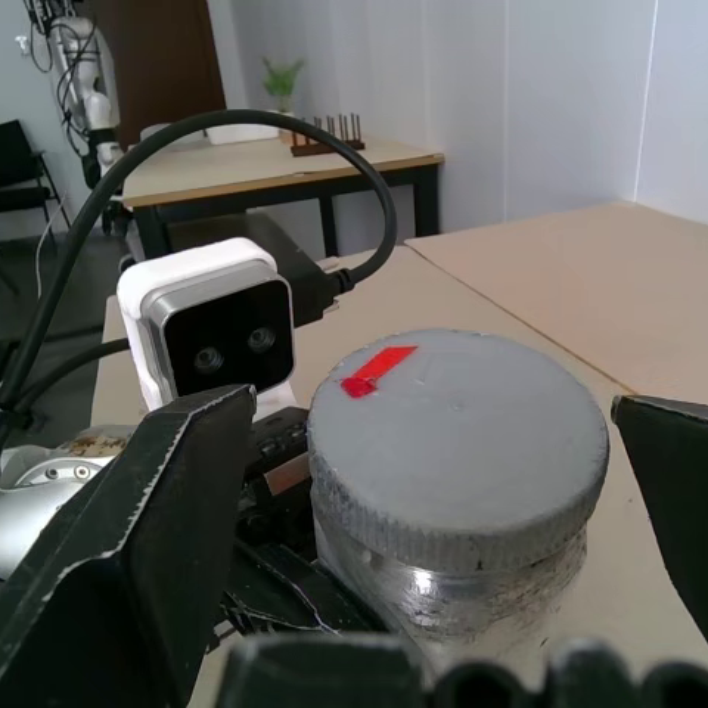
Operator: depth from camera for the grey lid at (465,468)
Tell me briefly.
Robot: Looking through the camera, the grey lid at (465,468) is about 88 mm away.
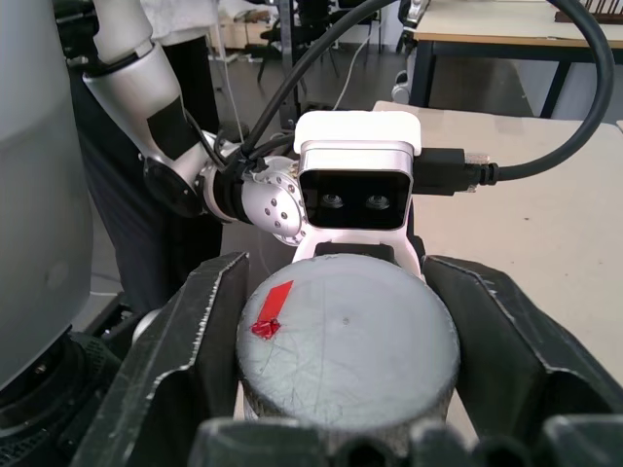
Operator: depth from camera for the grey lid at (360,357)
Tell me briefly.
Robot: Looking through the camera, the grey lid at (360,357) is about 74 mm away.
